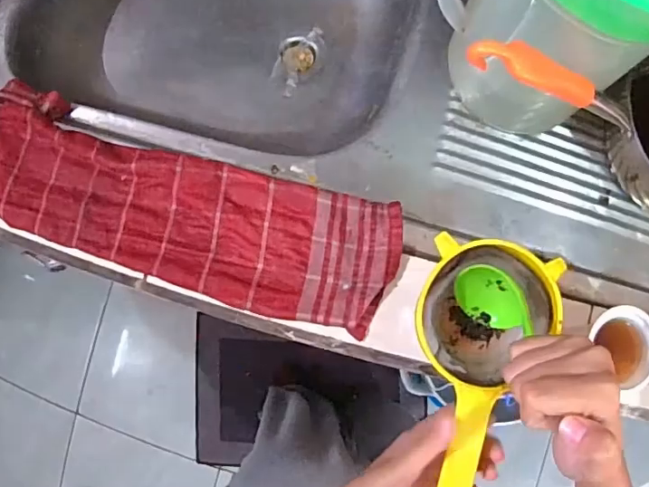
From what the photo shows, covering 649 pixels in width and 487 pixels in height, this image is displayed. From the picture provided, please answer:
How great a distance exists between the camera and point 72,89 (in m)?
0.624

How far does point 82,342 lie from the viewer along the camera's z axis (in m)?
1.346

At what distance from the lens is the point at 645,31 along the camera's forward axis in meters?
0.307

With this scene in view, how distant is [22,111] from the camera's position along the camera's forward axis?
1.578 feet

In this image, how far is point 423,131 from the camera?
51.7 centimetres

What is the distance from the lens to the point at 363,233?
18.95 inches

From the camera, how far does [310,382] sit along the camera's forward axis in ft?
4.002

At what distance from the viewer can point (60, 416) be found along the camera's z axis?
1.286 m

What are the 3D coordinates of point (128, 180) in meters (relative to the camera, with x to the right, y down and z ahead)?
(-0.177, -0.056, 0.479)

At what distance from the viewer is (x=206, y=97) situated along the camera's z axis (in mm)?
653

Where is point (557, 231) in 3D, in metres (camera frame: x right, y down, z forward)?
(0.224, -0.011, 0.507)

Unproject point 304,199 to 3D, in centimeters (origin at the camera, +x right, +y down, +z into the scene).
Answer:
(-1.7, -3.7, 48.2)
